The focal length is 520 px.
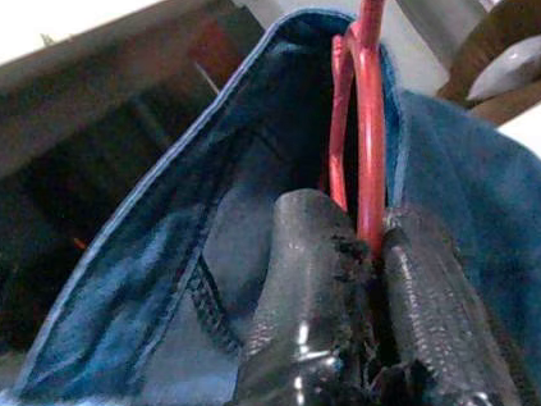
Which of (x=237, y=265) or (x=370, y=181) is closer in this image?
(x=370, y=181)

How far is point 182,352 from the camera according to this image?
0.566ft

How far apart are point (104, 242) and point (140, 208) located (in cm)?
1.5

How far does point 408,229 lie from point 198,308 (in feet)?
0.365

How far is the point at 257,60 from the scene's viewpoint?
0.541 ft

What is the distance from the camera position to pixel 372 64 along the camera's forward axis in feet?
0.301

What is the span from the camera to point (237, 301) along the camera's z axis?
181mm

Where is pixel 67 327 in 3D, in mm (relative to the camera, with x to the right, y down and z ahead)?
(-61, 37, 166)

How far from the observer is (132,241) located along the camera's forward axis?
0.169 metres

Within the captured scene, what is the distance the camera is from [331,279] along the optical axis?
6.7cm

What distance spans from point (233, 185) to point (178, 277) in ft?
0.114

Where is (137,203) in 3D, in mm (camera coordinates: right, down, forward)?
(-41, 0, 168)

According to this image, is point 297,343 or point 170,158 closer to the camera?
point 297,343

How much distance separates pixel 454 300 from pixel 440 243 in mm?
13

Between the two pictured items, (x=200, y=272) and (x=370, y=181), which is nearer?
(x=370, y=181)

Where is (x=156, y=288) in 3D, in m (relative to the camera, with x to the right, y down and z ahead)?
(-0.036, 0.027, 0.172)

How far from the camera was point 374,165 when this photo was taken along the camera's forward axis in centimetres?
8.7

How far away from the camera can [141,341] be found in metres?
0.170

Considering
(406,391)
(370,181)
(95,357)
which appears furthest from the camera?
(95,357)

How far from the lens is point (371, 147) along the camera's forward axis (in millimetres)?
88

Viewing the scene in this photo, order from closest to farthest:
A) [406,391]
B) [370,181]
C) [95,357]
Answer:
[406,391]
[370,181]
[95,357]

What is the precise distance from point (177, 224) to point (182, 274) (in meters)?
0.016

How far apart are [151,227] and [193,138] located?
31 millimetres
